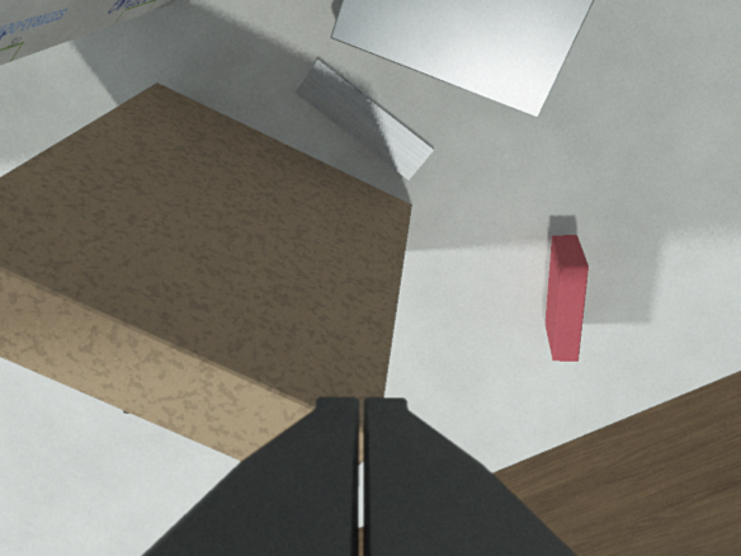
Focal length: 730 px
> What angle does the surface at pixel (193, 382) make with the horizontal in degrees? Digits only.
0
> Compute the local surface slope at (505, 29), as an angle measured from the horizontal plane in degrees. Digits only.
0
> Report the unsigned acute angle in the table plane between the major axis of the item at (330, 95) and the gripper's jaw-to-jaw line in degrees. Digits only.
36
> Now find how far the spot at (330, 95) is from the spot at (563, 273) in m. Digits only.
0.134
